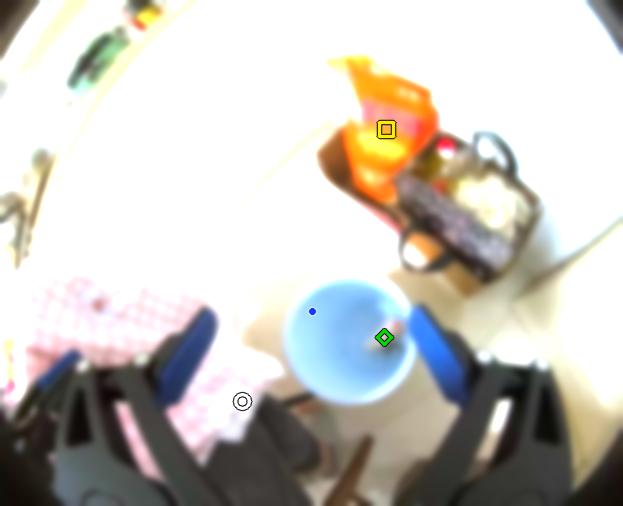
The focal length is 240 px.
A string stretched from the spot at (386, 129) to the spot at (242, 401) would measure 56.5 cm.
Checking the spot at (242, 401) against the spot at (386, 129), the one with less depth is the spot at (242, 401).
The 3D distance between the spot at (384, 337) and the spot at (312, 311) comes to 20.0 cm.
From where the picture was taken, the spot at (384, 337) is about 53.8 cm away.
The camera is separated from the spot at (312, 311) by 49.4 cm.
